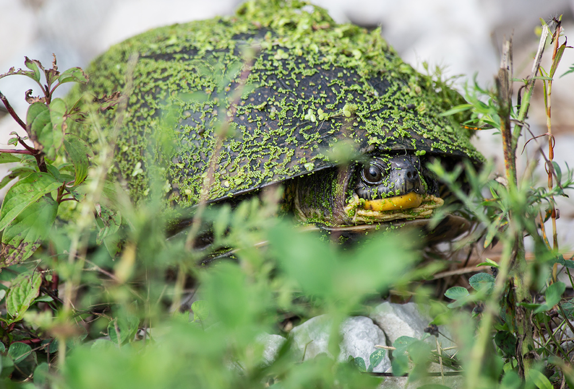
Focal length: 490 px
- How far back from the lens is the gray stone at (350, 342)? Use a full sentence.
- The distance from the camera to the gray stone at (350, 342) is 9.1 inches.
